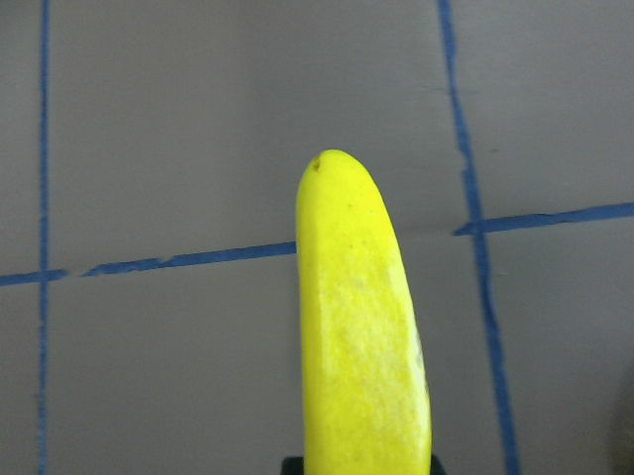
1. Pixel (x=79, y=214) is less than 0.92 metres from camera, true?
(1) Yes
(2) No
1
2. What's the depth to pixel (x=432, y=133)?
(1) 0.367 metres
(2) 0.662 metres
1
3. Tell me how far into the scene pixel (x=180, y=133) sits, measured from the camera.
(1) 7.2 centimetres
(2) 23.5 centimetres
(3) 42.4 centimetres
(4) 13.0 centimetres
3
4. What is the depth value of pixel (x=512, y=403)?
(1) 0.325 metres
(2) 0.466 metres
1
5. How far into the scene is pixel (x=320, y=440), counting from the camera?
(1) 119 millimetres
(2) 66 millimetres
1
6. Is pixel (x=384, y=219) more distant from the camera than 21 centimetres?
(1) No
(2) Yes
1
